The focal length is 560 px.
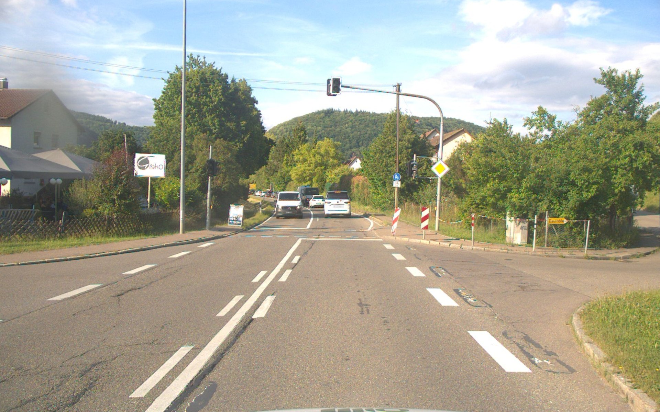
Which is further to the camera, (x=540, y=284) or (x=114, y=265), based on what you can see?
(x=114, y=265)

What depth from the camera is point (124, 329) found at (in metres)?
6.63

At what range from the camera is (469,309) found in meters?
7.73

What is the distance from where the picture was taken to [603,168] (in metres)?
19.6

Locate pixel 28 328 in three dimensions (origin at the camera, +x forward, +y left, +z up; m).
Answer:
(6.71, 3.70, -1.45)

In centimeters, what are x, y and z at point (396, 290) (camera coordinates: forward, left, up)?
(928, -103, -141)

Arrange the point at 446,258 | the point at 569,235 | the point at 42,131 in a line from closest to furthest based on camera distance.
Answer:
the point at 446,258, the point at 569,235, the point at 42,131

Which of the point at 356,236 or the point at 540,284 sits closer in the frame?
the point at 540,284

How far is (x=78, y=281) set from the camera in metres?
10.8

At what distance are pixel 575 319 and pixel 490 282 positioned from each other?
3420 millimetres

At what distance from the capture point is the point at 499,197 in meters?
21.1

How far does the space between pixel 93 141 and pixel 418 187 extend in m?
26.1

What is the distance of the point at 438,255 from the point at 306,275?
5.34 meters

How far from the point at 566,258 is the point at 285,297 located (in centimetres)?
1163

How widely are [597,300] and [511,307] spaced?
55.0 inches

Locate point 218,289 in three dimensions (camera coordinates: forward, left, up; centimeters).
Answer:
(945, 198, -141)

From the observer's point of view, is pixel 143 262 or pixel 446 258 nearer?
pixel 143 262

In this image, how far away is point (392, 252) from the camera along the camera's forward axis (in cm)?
1591

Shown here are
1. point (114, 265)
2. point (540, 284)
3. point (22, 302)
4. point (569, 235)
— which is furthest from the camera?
point (569, 235)

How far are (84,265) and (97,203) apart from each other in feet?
37.0

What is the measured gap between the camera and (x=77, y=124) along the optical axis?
49.4 meters

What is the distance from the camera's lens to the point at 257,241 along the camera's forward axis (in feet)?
63.7

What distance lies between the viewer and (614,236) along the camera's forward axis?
2132 cm
